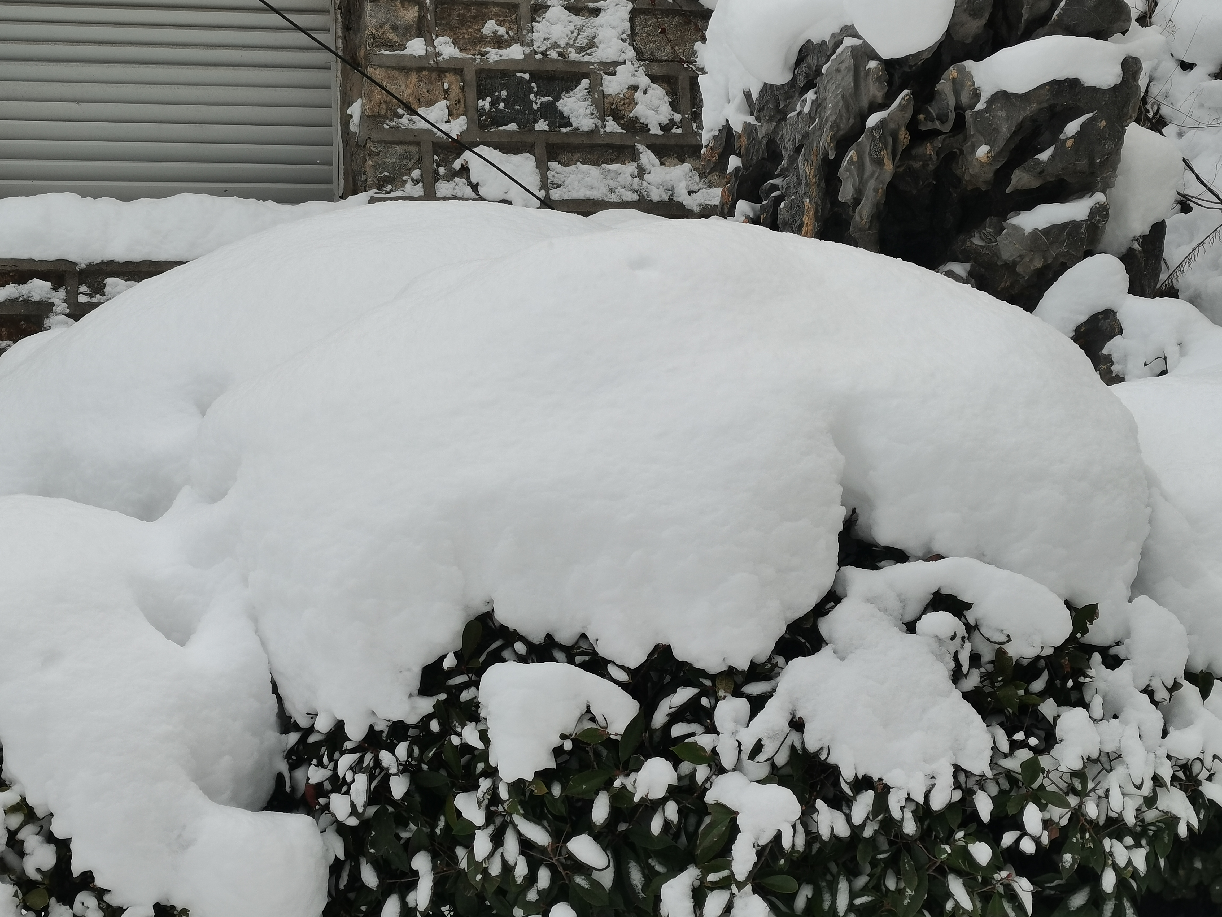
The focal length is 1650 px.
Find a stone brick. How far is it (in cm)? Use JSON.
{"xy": [523, 99], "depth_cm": 466.5}
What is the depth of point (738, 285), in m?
2.23
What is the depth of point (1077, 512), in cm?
217.3
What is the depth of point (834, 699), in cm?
208.7
